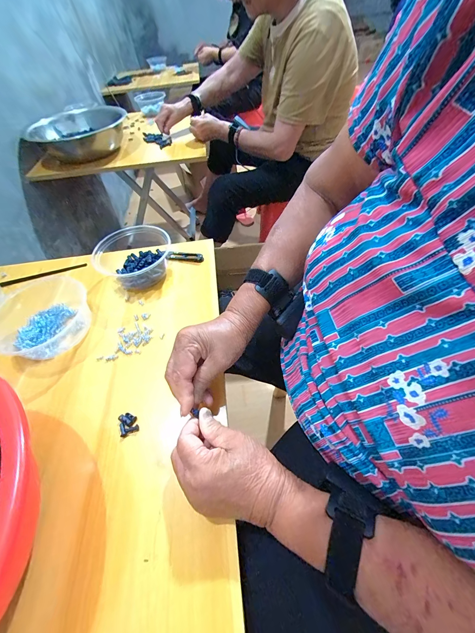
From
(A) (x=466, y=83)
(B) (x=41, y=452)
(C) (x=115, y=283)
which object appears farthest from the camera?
(C) (x=115, y=283)

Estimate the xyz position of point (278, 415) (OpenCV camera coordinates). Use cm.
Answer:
(12.8, 31.0, 79.5)

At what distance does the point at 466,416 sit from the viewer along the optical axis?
5.50 inches

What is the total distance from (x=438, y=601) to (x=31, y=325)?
1.829 ft

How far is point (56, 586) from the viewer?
0.796 feet

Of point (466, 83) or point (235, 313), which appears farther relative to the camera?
point (235, 313)

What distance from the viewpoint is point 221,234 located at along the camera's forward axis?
1031 mm

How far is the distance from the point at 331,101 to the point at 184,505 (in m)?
1.054

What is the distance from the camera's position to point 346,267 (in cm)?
20.2

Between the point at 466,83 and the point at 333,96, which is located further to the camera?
the point at 333,96

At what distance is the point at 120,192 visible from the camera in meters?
1.447

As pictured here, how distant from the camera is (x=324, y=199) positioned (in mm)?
303

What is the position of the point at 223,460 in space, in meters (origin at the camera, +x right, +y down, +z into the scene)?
(-0.013, 0.134, 0.236)

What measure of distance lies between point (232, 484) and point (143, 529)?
122 mm

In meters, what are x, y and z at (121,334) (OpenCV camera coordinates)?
(-0.186, 0.028, 0.406)

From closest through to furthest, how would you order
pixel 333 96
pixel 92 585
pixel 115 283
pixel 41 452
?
pixel 92 585
pixel 41 452
pixel 115 283
pixel 333 96

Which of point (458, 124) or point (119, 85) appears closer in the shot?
point (458, 124)

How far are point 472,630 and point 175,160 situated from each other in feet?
3.429

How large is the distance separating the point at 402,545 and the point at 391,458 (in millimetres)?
65

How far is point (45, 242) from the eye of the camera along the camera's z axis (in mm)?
884

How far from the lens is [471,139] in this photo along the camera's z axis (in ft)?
0.447

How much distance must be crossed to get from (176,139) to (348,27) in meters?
0.599

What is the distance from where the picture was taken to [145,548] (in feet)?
0.830
